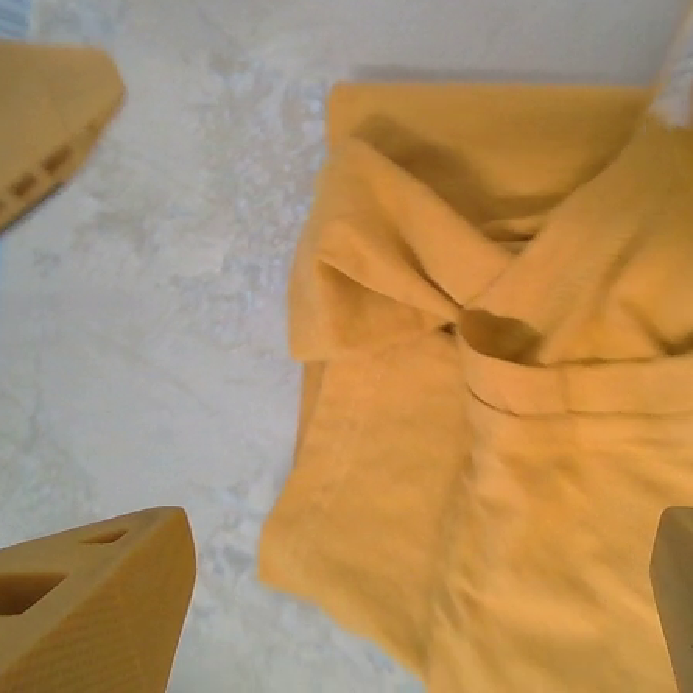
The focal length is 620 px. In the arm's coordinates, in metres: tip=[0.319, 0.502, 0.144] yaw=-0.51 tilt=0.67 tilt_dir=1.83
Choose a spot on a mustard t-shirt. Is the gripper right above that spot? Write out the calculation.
Mustard t-shirt: at (547, 460)
Spot straight below the gripper: (601, 421)
Gap right in the picture ≈ -0.016 m
Gap up in the picture ≈ -0.014 m
Picture right, in the arm's axes = (cos(yaw), sin(yaw)) = (cos(-0.51), sin(-0.51)) = (0.873, -0.488)
Picture up, in the arm's axes = (-sin(yaw), cos(yaw)) = (0.488, 0.873)
Move = gap right × picture right + gap up × picture up = -0.016 × (0.873, -0.488) + (-0.014) × (0.488, 0.873) = (-0.021, -0.004) m
Goal = tip + move = (0.319, 0.502) + (-0.021, -0.004) = (0.298, 0.498) m
Distance to move = √((-0.021)² + (-0.004)²) = 0.021 m
Lined up (within 0.02 m)? 0.021 ≥ 0.02, so no
